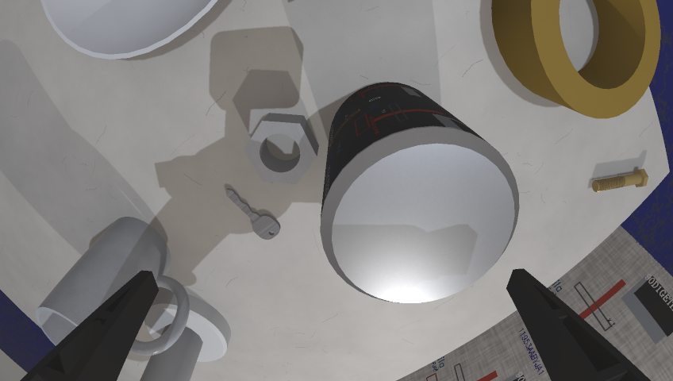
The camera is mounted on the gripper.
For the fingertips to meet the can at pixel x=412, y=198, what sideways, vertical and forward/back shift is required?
Right by 2.5 centimeters / up by 1.0 centimeters / forward by 3.0 centimeters
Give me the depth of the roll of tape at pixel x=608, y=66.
15.5 centimeters
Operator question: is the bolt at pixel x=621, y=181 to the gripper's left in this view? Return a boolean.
False
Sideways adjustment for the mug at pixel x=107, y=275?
Left by 15.4 centimeters
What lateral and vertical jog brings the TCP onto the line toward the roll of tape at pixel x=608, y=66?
Right by 18.5 centimeters / up by 6.5 centimeters
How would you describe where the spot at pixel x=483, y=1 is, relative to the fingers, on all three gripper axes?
Right by 9.4 centimeters / up by 9.1 centimeters / forward by 13.7 centimeters
